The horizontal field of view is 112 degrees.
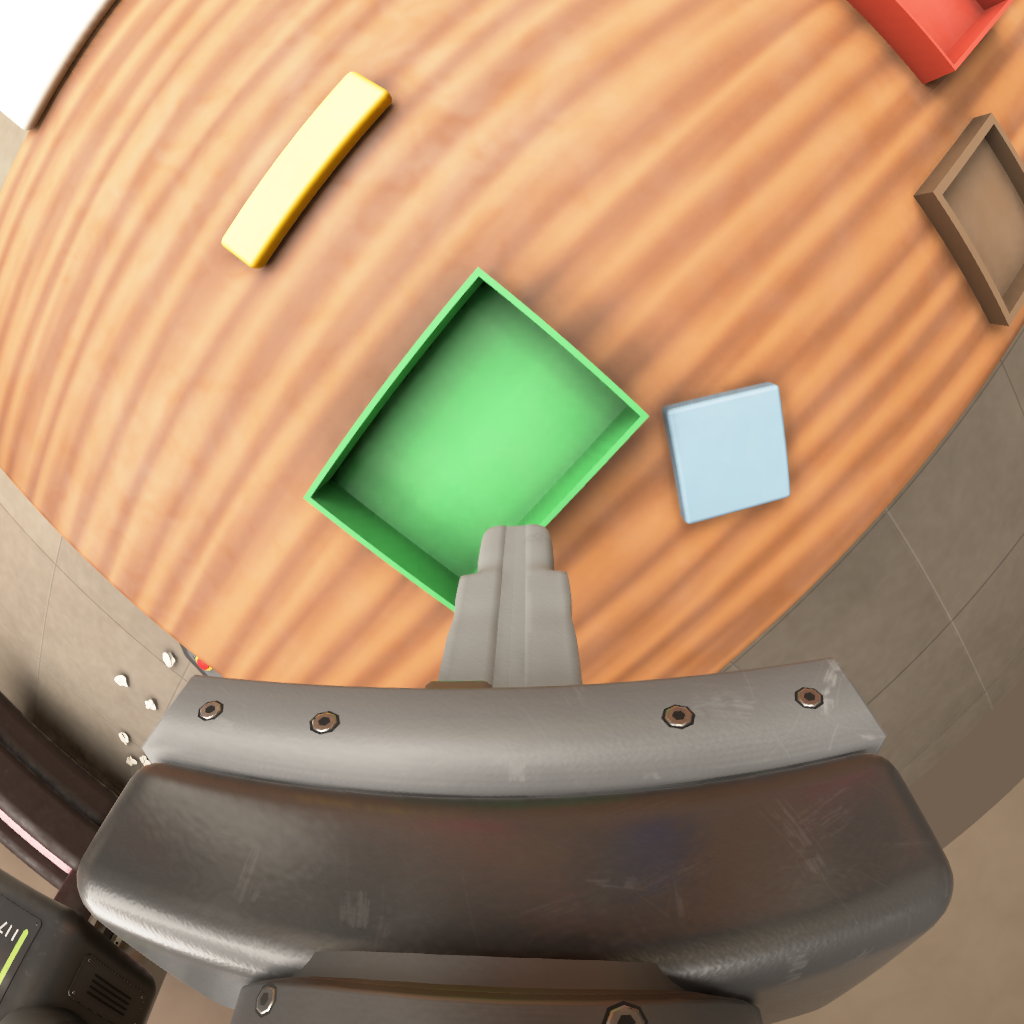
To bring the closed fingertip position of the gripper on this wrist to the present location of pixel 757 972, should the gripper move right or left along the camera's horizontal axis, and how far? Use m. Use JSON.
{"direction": "right", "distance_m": 0.022}

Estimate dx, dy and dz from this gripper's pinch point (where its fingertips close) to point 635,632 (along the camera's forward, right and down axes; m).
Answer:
(0.164, 0.078, 0.065)

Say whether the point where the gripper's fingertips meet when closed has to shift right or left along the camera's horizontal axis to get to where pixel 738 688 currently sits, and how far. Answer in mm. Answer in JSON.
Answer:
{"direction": "right", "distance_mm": 32}

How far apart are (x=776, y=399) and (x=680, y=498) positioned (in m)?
0.078

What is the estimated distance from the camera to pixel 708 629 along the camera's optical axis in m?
0.326

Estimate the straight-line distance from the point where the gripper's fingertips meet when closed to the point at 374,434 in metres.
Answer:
0.151

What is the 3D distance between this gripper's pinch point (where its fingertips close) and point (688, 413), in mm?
148

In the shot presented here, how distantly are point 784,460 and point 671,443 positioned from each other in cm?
6.9

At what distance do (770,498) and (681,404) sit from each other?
7.8cm

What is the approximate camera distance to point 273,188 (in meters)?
0.220

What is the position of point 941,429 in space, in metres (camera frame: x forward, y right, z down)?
(0.270, 0.292, -0.056)

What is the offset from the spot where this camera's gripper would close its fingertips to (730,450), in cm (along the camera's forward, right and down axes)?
(10.4, 11.7, -4.6)

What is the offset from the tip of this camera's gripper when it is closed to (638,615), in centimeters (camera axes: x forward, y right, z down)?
(15.9, 7.9, 5.3)

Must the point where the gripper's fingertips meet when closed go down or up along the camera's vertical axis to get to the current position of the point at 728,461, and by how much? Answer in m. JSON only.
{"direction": "up", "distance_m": 0.041}

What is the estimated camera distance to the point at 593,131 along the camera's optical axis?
0.220 meters

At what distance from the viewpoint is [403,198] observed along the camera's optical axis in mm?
236

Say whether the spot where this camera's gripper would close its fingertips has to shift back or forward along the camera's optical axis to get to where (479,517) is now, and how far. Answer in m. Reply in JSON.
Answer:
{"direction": "forward", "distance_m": 0.134}

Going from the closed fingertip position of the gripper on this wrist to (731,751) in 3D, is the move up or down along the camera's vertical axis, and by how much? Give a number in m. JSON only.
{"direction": "down", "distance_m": 0.018}

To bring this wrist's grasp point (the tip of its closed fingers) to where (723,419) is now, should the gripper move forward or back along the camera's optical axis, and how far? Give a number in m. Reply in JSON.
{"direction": "forward", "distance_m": 0.098}

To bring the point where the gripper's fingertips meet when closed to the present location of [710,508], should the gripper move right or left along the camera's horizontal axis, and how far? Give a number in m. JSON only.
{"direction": "right", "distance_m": 0.110}
